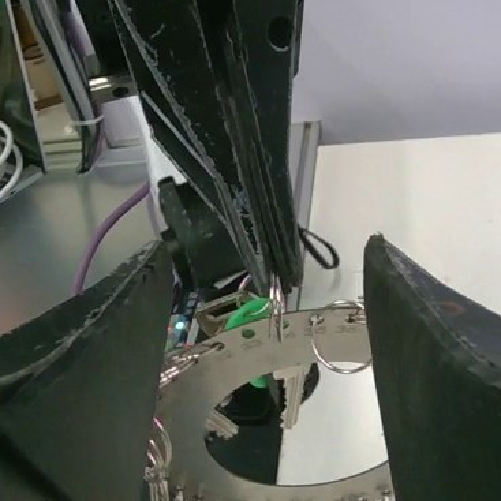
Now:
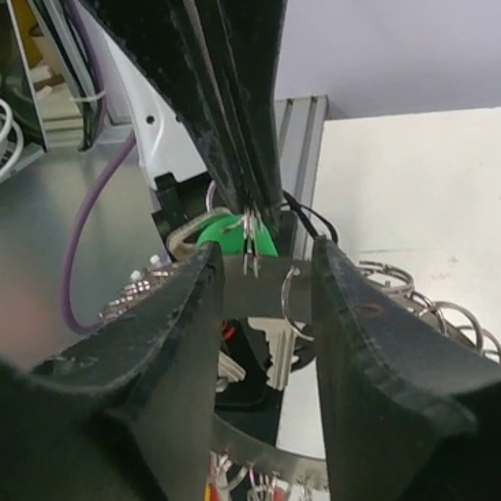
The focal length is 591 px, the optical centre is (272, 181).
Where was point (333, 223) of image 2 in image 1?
[333, 244]
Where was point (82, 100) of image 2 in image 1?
[81, 123]
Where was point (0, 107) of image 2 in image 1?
[0, 129]
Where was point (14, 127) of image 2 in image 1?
[13, 149]
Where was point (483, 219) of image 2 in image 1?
[474, 240]
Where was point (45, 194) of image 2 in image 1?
[41, 215]
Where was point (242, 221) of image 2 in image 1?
moved
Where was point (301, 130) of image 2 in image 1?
[295, 156]
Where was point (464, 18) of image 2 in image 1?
[452, 50]
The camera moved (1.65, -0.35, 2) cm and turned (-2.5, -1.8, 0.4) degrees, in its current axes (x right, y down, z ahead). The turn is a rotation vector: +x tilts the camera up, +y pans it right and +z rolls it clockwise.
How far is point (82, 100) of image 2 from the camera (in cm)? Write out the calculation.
Same point in image 1: (81, 123)
Lens distortion: small
Corrected for the turn = (81, 123) rotated by (2.5, 1.8, -0.4) degrees = (100, 99)
Parallax in x = 100 - 82 = 18 px
Pixels from centre = 100 - 272 = -172 px
Depth = (focal length * move right - pixels from centre * move ahead) / parallax = (591 * 1.65 - (-172) * 2) / 18 = (975.15 - (-344)) / 18 = 1319.15 / 18 = 73.3 cm
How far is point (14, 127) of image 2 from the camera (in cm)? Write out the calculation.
Same point in image 1: (13, 149)
Lens distortion: small
Corrected for the turn = (13, 149) rotated by (2.5, 1.8, -0.4) degrees = (34, 125)
Parallax in x = 34 - 14 = 20 px
Pixels from centre = 34 - 272 = -238 px
Depth = (focal length * move right - pixels from centre * move ahead) / parallax = (591 * 1.65 - (-238) * 2) / 20 = (975.15 - (-476)) / 20 = 1451.15 / 20 = 72.6 cm
